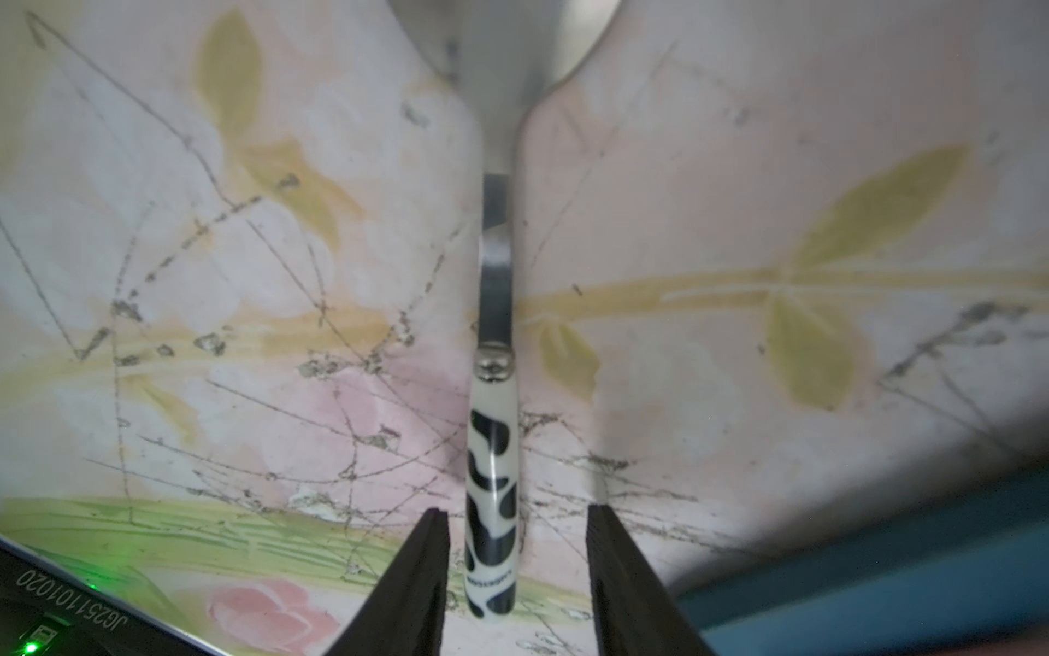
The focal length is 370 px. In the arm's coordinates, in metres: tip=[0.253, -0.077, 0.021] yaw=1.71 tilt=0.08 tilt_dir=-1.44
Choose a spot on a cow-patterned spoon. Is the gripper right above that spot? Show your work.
Cow-patterned spoon: at (493, 455)
Spot straight below the gripper: (519, 528)
Error right in the image ≈ -0.005 m
Error up in the image ≈ 0.027 m
Image right, in the arm's axes = (cos(yaw), sin(yaw)) = (cos(1.71), sin(1.71)) = (-0.139, 0.990)
Image up, in the arm's axes = (-sin(yaw), cos(yaw)) = (-0.990, -0.139)
Move = error right × image right + error up × image up = -0.005 × (-0.139, 0.990) + 0.027 × (-0.990, -0.139) = (-0.026, -0.009) m
New position = tip + move = (0.253, -0.077) + (-0.026, -0.009) = (0.227, -0.086) m
Length of the move = √((-0.026)² + (-0.009)²) = 0.028 m
Lined up (within 0.02 m)? 0.028 ≥ 0.02, so no
